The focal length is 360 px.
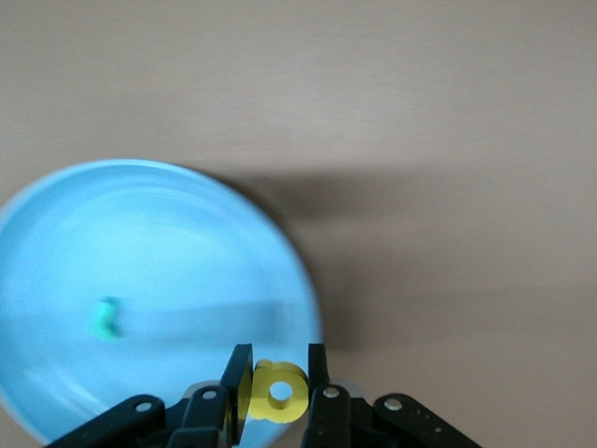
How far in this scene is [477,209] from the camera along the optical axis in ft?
0.698

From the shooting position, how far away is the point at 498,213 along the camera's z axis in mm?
213

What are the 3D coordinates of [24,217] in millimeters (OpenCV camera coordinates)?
(-155, -6, 201)

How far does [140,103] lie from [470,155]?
191 millimetres

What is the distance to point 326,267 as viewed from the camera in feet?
0.727

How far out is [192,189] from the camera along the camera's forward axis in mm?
198

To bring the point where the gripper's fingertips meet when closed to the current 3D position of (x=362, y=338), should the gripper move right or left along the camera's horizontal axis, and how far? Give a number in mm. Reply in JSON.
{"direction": "right", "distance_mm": 49}

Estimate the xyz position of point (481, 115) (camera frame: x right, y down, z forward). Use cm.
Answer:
(10.1, -6.3, 20.2)

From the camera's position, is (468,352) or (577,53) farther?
(468,352)

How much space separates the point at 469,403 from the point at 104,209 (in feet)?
0.859

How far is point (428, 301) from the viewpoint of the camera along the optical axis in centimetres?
22.5

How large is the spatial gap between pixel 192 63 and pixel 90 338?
0.584ft

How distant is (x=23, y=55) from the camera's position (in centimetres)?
20.0

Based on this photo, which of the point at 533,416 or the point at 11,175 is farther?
the point at 533,416

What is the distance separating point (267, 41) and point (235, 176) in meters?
0.076

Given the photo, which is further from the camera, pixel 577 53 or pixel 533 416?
pixel 533 416

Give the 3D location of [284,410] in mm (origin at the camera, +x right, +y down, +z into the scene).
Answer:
(-6, 71, 140)

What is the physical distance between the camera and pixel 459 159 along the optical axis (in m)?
0.207

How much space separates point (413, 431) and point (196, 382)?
0.171 m

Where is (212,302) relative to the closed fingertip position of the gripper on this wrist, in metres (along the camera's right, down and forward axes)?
(-0.044, -0.017, 0.056)

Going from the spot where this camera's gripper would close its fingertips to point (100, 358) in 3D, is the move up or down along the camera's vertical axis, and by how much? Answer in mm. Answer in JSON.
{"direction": "down", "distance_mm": 21}

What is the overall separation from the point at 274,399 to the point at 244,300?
83mm

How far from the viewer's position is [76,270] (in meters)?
0.218

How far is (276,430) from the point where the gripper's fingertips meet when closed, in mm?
79

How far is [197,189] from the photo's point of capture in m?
0.197
